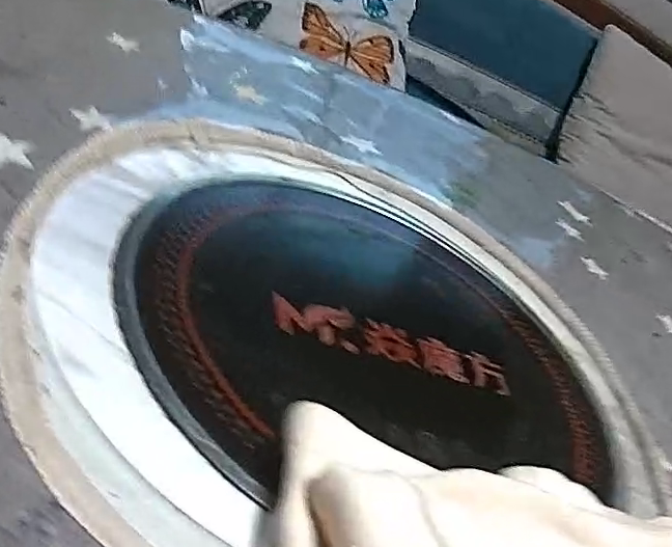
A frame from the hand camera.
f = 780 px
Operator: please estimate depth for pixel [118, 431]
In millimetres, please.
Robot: approx. 216 millimetres
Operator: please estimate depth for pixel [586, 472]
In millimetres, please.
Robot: approx. 322 millimetres
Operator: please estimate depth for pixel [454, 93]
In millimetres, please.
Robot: approx. 2006 millimetres
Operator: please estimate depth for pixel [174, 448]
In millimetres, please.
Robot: approx. 221 millimetres
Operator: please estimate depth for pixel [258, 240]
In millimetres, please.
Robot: approx. 341 millimetres
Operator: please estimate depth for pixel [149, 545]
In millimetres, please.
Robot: approx. 186 millimetres
